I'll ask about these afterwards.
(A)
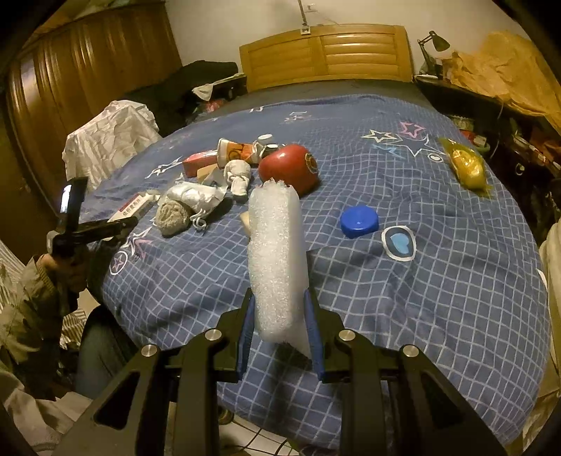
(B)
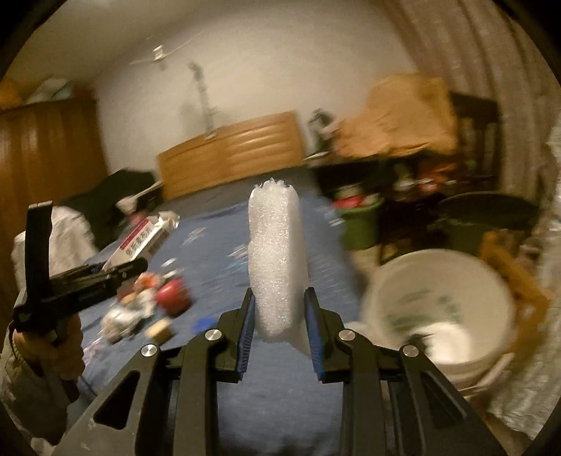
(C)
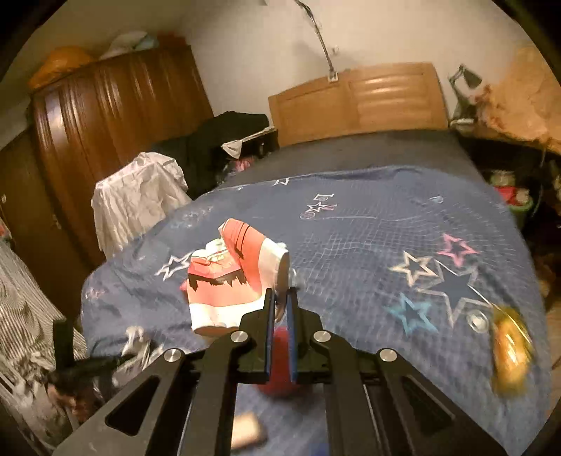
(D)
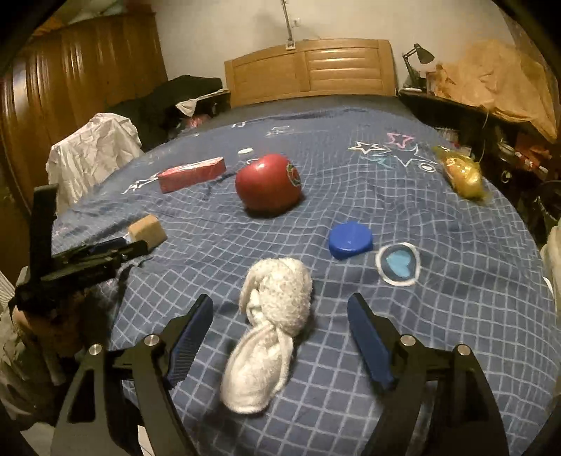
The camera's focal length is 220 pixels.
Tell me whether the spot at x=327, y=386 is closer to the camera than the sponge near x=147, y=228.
Yep.

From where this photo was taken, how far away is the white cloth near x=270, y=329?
~11.0 centimetres.

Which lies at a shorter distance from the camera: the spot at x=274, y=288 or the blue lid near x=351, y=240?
The spot at x=274, y=288.

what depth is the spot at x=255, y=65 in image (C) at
~159.2 centimetres.

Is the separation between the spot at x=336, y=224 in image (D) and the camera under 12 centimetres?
Nope.

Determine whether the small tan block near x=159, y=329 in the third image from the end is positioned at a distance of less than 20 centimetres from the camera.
Nope.

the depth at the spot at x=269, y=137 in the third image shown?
~183.1 centimetres.

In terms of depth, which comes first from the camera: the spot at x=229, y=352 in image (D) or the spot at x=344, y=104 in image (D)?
The spot at x=229, y=352 in image (D).

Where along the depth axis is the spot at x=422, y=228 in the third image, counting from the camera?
~36.3 centimetres.

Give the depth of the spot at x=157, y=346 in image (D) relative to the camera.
~6.5 centimetres.

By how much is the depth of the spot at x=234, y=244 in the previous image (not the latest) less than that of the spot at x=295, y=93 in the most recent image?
139.7 centimetres.

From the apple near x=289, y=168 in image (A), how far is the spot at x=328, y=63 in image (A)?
~176.1 centimetres.

